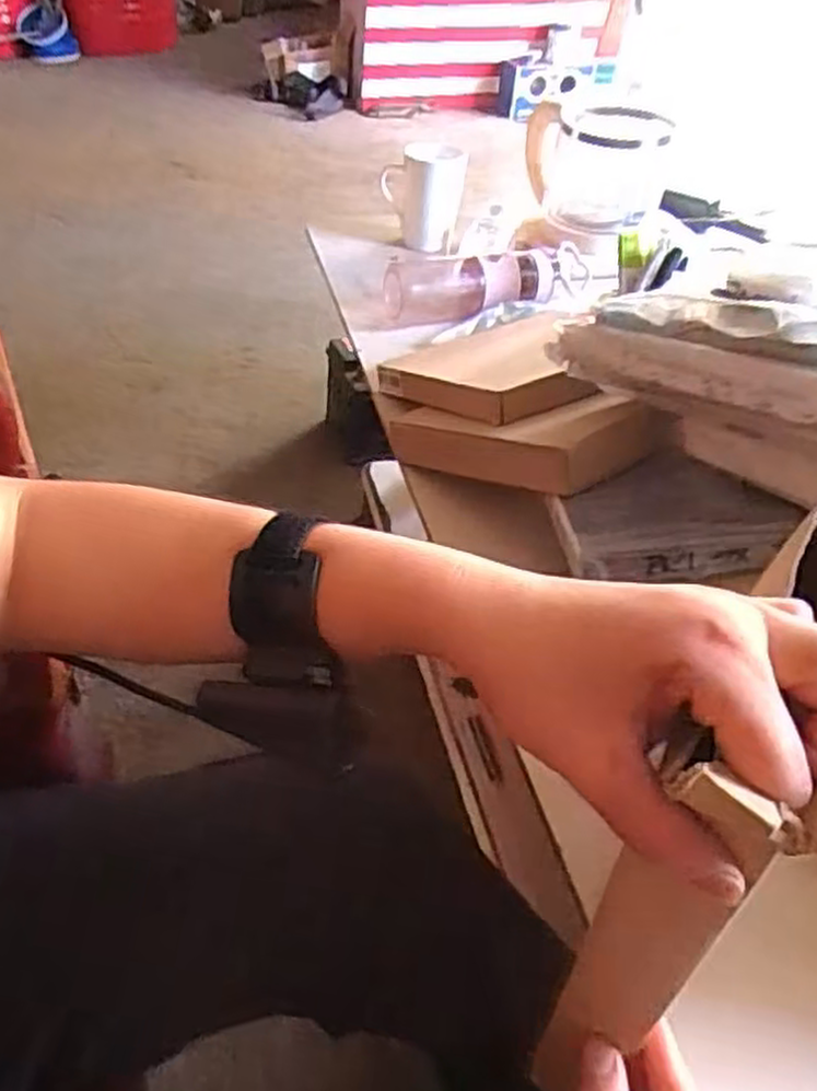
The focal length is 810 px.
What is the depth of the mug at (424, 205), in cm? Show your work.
Edges: (424, 142), (424, 254)
Actual span ≈ 16.0 cm
Span in pixels = 254 - 142 = 112 px
Distance from the camera = focal length · actual span / span in pixels = 810 · 16.0 / 112 = 115.7 cm
